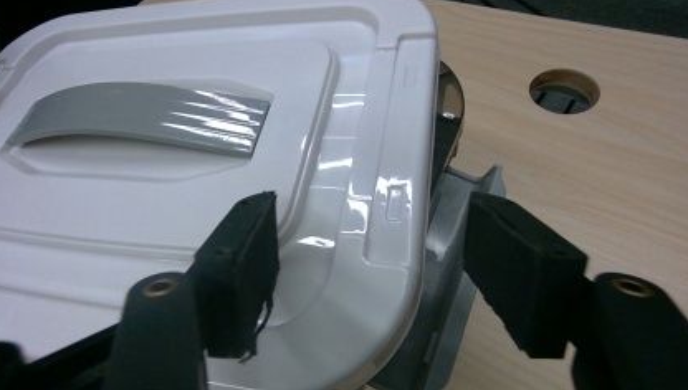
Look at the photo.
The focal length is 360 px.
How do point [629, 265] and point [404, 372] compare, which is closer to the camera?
point [404, 372]
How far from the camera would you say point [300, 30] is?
around 170 millimetres
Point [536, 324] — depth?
around 72 millimetres
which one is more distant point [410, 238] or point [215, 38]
point [215, 38]
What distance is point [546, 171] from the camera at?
around 253 millimetres
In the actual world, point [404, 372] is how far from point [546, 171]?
around 198 millimetres
